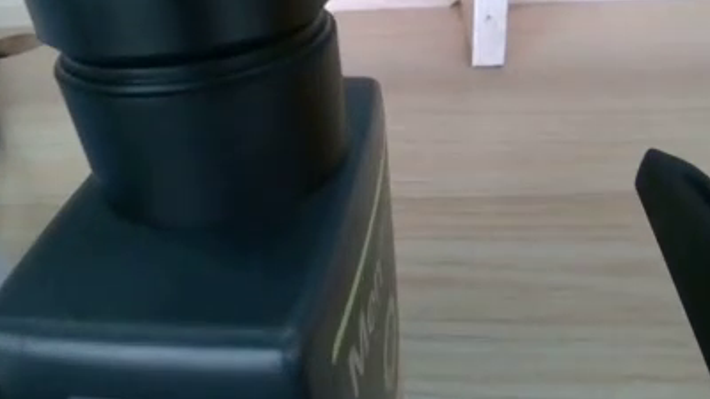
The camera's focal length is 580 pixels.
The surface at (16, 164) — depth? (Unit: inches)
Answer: 11.2
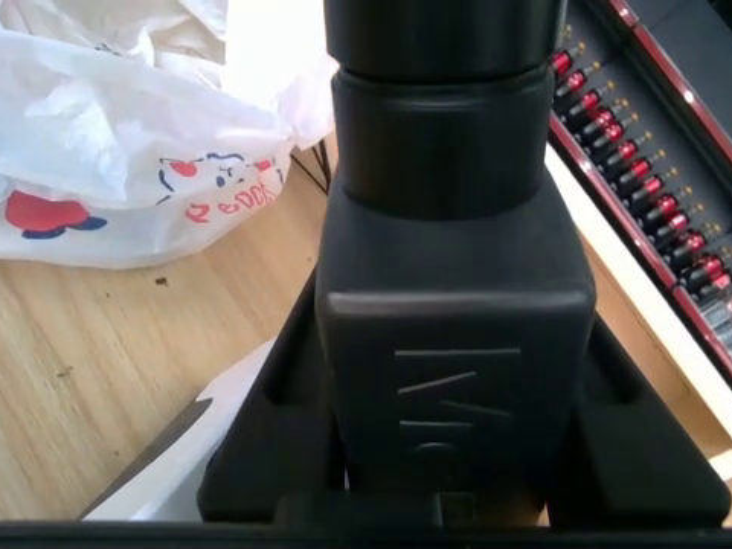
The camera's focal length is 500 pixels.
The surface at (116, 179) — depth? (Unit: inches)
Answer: 6.8
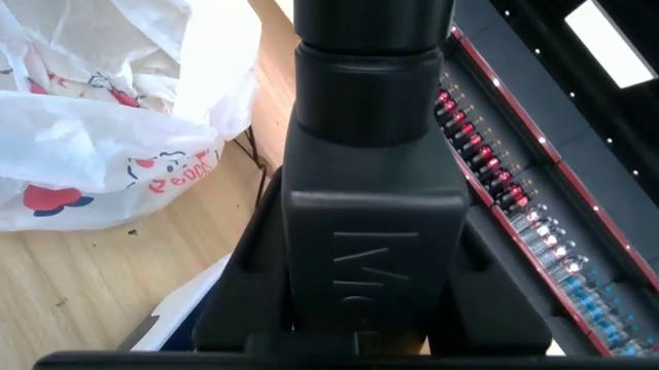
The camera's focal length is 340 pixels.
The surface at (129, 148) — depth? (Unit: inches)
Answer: 7.4
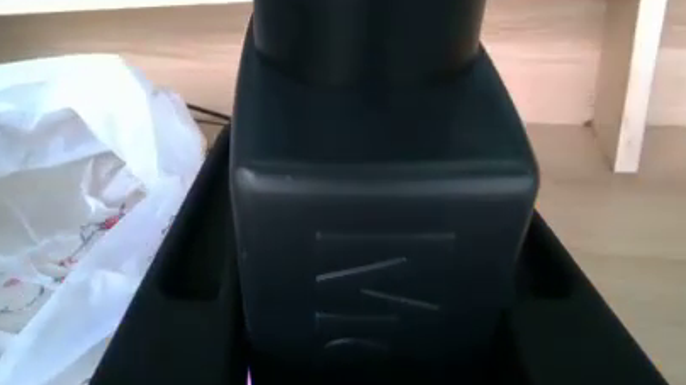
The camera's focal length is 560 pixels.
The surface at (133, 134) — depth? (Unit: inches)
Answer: 17.7
